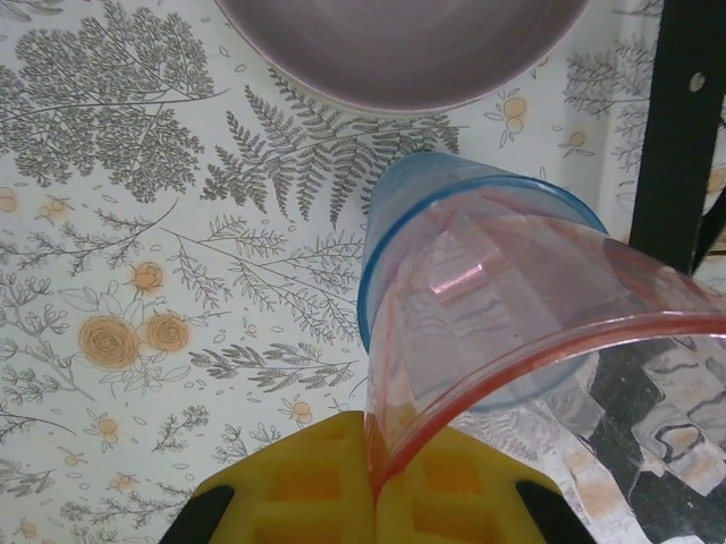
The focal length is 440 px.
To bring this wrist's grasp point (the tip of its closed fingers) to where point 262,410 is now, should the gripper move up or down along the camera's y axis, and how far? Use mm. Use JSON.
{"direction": "down", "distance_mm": 62}

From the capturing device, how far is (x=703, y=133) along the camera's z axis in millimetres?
195

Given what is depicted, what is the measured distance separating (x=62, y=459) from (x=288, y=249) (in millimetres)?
232

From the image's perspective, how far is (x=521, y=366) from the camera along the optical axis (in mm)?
60

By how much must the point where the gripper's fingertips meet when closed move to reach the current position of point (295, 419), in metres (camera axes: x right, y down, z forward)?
(-0.052, 0.070, 0.217)

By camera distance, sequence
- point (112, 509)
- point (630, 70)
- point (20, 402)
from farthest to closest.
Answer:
point (112, 509), point (20, 402), point (630, 70)

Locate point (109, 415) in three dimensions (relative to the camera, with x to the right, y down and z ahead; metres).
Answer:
(-0.182, 0.101, 0.309)

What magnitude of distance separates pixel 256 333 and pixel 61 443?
0.170m

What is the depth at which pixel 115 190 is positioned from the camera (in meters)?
0.266

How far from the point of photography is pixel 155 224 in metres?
0.272

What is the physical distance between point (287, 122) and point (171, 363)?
177 mm

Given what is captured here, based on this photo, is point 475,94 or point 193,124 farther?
point 193,124

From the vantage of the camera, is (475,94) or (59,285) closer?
(475,94)

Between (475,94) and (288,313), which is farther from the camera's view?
(288,313)

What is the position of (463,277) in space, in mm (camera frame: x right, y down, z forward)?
(20, 1, 92)

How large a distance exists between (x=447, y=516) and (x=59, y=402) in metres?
0.339

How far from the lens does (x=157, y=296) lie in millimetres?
285

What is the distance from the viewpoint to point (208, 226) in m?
0.273

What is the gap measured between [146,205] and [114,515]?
24.1 cm

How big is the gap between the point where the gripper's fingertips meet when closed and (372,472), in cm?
2.7

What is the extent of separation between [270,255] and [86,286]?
122 mm

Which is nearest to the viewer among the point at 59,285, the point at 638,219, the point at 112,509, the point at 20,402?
the point at 638,219

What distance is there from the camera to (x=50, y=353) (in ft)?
0.968

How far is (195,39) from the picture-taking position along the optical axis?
0.800 ft

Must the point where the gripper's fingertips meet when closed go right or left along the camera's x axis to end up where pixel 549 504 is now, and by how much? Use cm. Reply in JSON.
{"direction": "right", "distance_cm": 2.2}

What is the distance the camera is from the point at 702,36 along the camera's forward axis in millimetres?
197

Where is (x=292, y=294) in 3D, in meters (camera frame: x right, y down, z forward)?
(-0.048, 0.014, 0.286)
